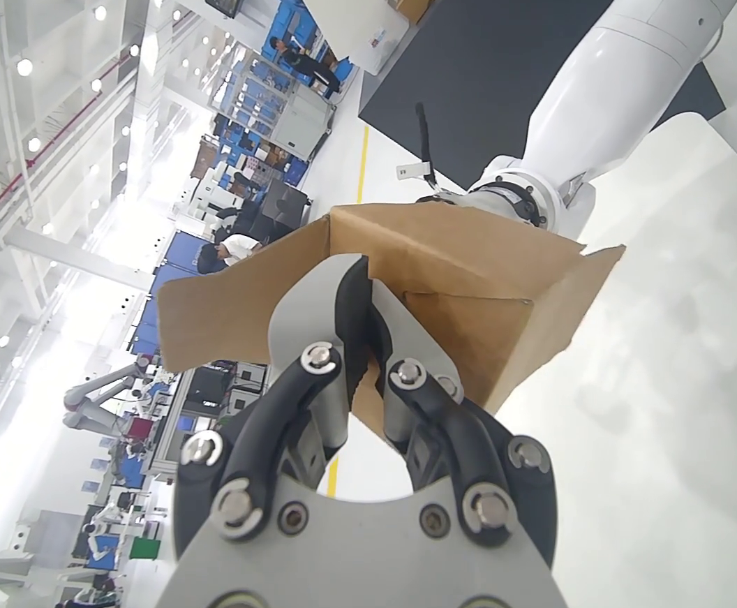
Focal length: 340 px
From this vantage point, how far off is pixel (165, 216)? Answer in metres. Reply in plain English. It's roughly 7.14 meters from the lens.
Distance of pixel (26, 167) from the lens? Answer in metres. Reply in plain English. 5.49 meters, roughly.
Next: pixel (377, 225) or pixel (622, 584), which is closer to the camera? Reply in plain English. It looks like pixel (377, 225) is nearer.
What is the distance between the camera and pixel (225, 457)? Answer in metres. Reply in plain English. It's 0.07 meters away.
How far from pixel (622, 584) is pixel (109, 14)? Answer in metres. Reply in plain English. 9.24 meters
Estimate depth: pixel (287, 219). Answer in metres. Reply in plain English. The camera is 4.58 meters from pixel (287, 219).
Less than 3 meters from the camera: is that where pixel (109, 14) is? no
